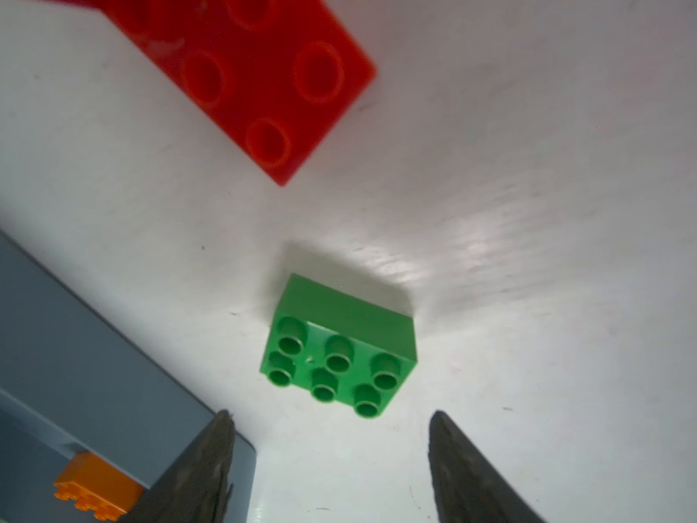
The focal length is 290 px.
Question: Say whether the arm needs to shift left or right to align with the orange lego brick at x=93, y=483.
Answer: Left.

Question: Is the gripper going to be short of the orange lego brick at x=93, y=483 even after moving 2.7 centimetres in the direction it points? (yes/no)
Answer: Yes.

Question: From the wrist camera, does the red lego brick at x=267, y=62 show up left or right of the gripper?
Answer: Left.

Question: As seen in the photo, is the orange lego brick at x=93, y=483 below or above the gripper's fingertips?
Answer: Below.

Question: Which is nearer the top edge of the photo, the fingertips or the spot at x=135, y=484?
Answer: The fingertips.

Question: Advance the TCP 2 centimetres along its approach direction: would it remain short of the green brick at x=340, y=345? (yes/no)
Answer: No.

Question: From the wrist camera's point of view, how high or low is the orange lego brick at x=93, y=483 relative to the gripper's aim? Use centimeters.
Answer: 13.3 centimetres down.

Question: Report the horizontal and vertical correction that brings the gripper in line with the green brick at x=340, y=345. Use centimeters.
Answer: 0.4 centimetres right, 2.4 centimetres up.

